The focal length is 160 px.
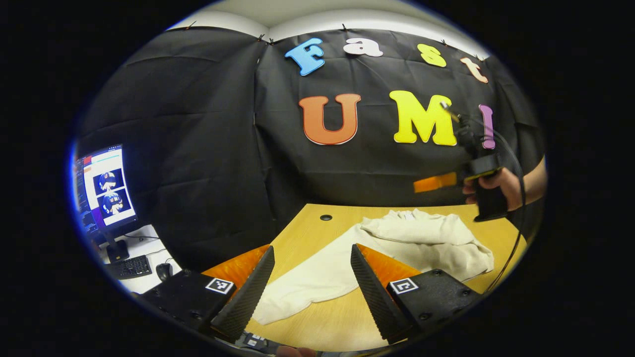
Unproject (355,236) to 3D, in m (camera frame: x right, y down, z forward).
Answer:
(0.124, 0.202, 0.464)

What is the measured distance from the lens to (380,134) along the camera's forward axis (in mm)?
650

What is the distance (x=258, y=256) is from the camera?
114 mm

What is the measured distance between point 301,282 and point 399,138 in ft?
2.326

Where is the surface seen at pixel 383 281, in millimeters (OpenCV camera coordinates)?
(42, 73, 75)

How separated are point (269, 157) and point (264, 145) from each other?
0.278ft

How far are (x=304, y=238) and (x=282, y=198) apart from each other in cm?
42.0

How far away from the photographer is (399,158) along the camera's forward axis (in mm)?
644

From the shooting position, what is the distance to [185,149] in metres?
0.510

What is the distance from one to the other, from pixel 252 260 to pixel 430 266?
433mm

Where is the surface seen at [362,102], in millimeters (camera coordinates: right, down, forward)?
(216, -420, 647)

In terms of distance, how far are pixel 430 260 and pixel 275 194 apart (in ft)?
2.610

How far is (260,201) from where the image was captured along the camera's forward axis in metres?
0.813

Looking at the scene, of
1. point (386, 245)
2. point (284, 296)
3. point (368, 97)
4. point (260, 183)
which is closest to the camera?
point (284, 296)

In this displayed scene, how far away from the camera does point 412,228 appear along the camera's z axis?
0.450 meters

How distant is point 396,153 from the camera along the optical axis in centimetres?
64.3

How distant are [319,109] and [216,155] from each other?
558mm

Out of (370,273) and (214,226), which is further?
(214,226)

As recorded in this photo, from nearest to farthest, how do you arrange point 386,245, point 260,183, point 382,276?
point 382,276, point 386,245, point 260,183

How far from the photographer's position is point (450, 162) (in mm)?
571

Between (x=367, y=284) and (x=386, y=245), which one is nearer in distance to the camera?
(x=367, y=284)

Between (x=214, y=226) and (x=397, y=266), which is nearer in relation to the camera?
(x=397, y=266)

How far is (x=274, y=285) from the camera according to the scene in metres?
0.277
